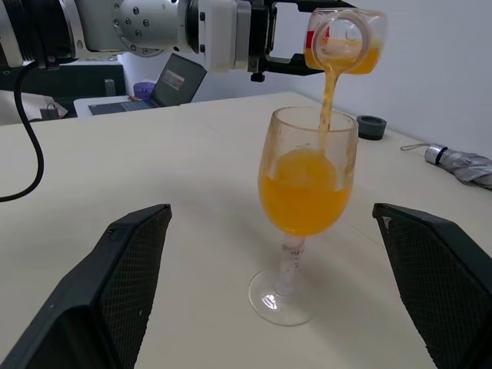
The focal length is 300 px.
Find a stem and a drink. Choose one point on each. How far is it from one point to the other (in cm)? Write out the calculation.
Stem: at (293, 246), depth ≈ 24.5 cm
Drink: at (303, 200), depth ≈ 19.7 cm
Difference in the image plane ≈ 4.0 cm
Depth difference = 24.5 − 19.7 = 4.8 cm
Straight-line distance = √(difference in the image plane² + depth difference²) = √(4.0² + 4.8²) = 6.2 cm
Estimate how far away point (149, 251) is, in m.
0.081
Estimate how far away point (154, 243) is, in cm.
8.4
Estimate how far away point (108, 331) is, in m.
0.060
